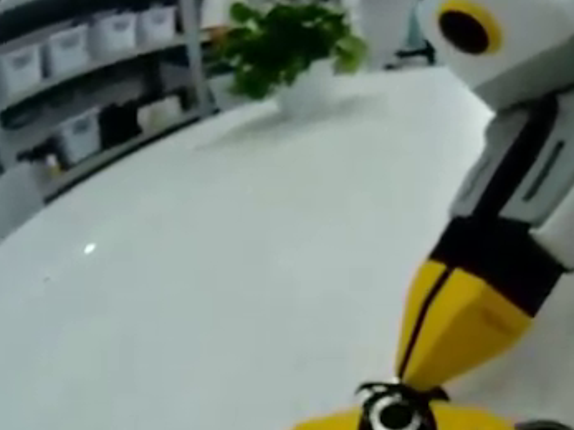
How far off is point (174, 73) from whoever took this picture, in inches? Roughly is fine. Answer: Roughly 107 inches.
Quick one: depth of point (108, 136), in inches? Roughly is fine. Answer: Roughly 82 inches.
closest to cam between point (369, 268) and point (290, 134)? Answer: Point (369, 268).
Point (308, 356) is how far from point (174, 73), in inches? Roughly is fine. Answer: Roughly 119 inches.
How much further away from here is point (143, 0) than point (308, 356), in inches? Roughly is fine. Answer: Roughly 81 inches.
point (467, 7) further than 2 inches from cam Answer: Yes.
